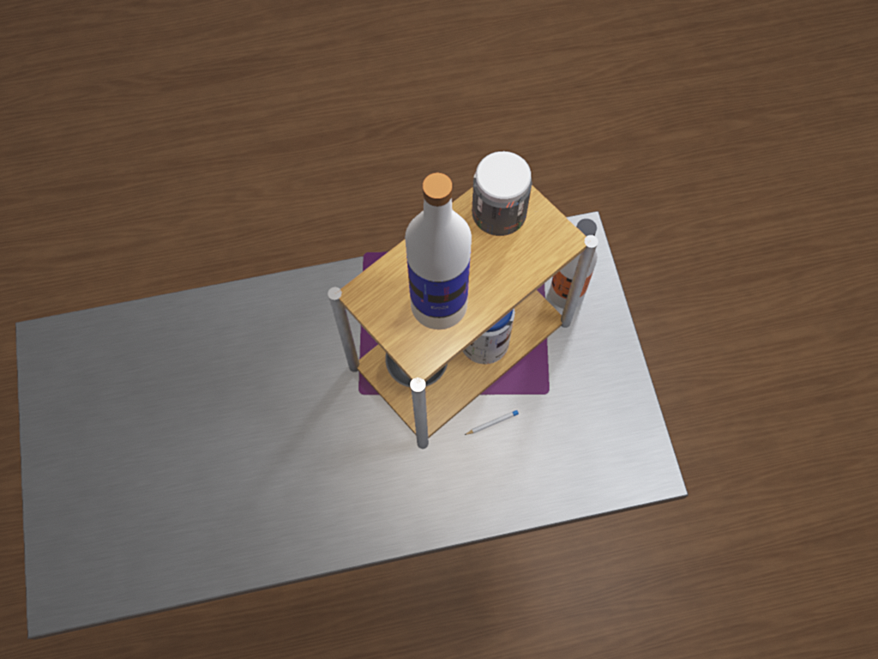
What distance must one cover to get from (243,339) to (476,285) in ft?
1.564

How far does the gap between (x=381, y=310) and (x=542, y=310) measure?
0.391 meters

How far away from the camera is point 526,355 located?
149.5 centimetres

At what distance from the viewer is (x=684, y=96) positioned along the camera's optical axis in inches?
108.41

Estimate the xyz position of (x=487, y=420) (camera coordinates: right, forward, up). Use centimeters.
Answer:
(7.8, 145.4, -14.6)

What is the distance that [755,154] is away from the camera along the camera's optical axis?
8.775ft

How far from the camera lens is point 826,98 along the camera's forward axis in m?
2.748

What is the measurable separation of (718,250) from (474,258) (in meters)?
1.515

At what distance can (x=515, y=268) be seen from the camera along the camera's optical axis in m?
1.233

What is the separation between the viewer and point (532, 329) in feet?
4.918

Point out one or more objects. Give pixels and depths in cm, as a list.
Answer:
- jar (501, 193): 115.8 cm
- bottle (438, 257): 101.7 cm

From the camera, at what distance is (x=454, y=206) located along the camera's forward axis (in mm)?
1269

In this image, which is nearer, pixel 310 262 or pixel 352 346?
pixel 352 346

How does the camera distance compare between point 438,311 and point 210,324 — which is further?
point 210,324

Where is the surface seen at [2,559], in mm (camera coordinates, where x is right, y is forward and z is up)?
(-1080, 2247, -569)

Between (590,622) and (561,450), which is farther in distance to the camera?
(590,622)

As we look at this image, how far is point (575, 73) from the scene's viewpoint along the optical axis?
2788mm

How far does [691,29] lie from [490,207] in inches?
77.94
